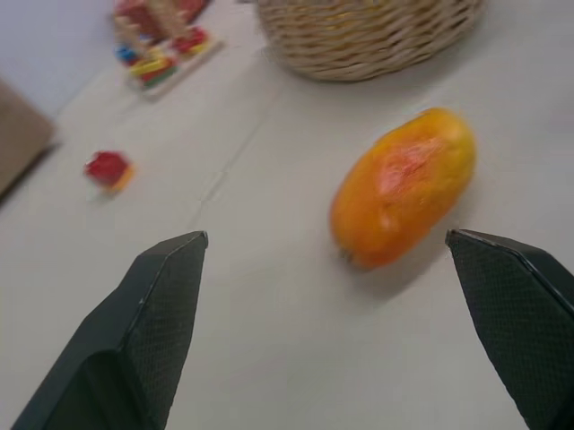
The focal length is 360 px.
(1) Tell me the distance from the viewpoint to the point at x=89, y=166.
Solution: Roughly 37.0 cm
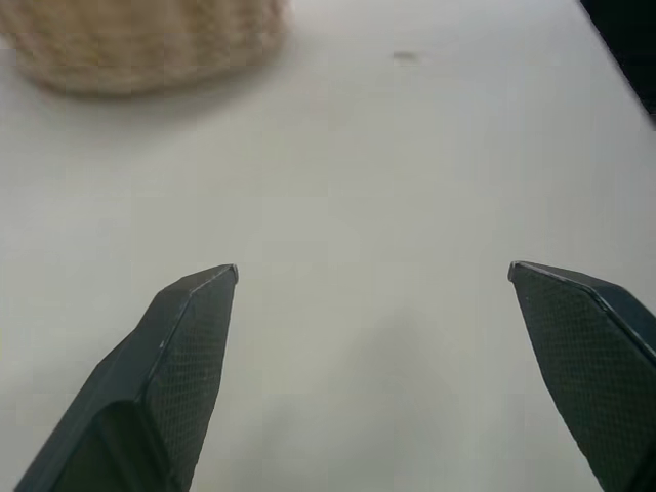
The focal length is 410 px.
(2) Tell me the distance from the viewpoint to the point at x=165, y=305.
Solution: Roughly 7.1 cm
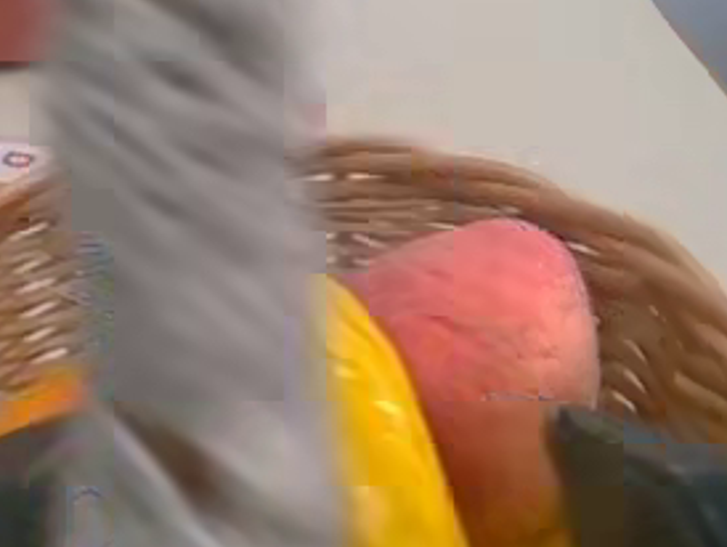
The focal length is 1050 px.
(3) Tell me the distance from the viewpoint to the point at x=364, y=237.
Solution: Roughly 26.9 cm
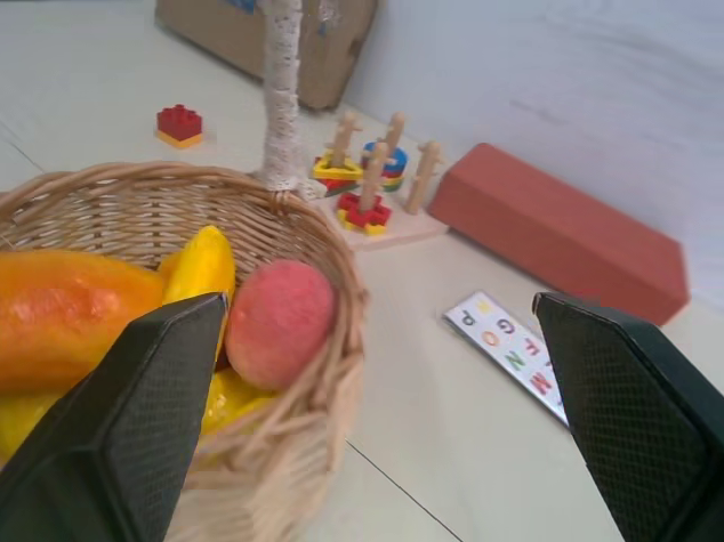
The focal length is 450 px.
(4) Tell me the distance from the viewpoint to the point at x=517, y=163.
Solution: Roughly 54.9 cm
